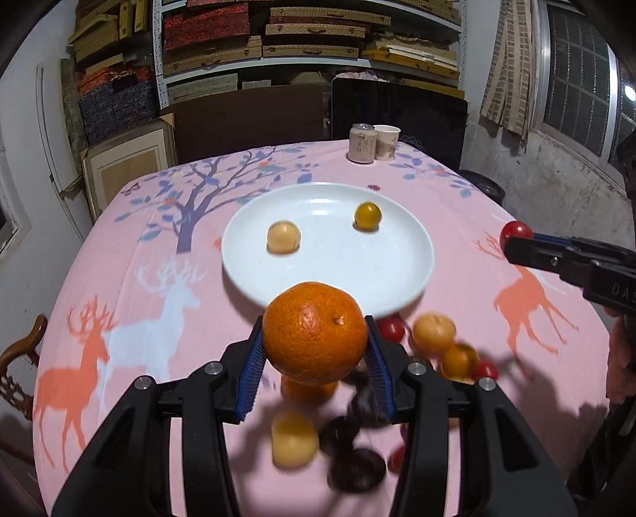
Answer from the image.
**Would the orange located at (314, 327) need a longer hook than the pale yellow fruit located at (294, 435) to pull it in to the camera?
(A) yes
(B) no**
(B)

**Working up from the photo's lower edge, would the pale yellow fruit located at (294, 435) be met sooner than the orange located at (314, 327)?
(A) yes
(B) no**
(A)

